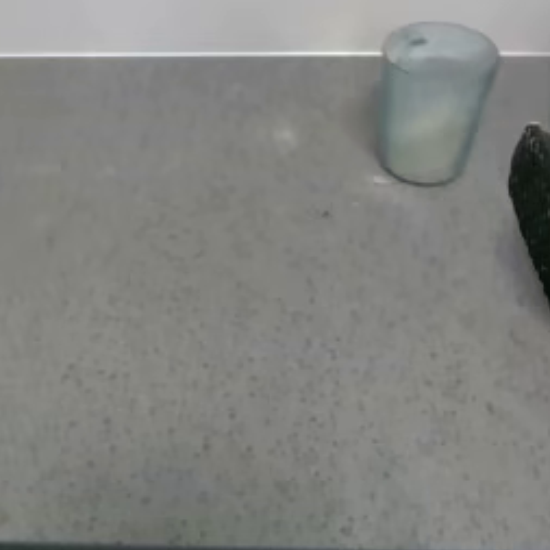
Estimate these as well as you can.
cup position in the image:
(x=440, y=105)
